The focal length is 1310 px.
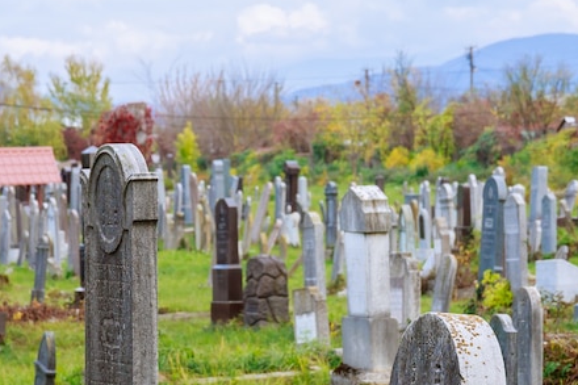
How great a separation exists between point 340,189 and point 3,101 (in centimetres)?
3479

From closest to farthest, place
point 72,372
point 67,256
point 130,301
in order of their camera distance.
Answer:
point 130,301 < point 72,372 < point 67,256

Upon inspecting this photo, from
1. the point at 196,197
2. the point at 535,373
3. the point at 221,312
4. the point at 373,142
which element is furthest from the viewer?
the point at 373,142

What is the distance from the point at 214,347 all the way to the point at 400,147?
40183 millimetres

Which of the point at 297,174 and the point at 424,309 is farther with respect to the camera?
the point at 297,174

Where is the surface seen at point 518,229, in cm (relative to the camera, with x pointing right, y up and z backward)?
(285, -46, -1625)

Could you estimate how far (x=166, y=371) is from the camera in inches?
467

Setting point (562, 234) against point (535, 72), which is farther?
point (535, 72)

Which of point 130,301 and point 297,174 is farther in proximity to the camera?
point 297,174

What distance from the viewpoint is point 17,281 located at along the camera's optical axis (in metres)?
23.1

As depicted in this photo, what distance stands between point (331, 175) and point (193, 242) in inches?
951

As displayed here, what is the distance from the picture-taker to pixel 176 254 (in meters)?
26.9

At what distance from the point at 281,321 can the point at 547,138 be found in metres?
31.5

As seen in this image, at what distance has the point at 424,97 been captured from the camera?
200 ft

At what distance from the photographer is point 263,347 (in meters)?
13.6

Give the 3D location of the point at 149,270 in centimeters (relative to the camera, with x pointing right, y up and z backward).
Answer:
(-69, -38, -648)

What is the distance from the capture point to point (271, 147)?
2396 inches

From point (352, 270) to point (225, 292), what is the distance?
5960mm

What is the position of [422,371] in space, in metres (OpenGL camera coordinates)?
(0.50, -0.67, -4.91)

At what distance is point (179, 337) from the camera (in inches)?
587

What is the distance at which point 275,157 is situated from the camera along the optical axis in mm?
57033

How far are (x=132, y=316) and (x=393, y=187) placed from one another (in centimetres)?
3881

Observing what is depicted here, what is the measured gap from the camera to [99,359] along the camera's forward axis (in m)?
6.73
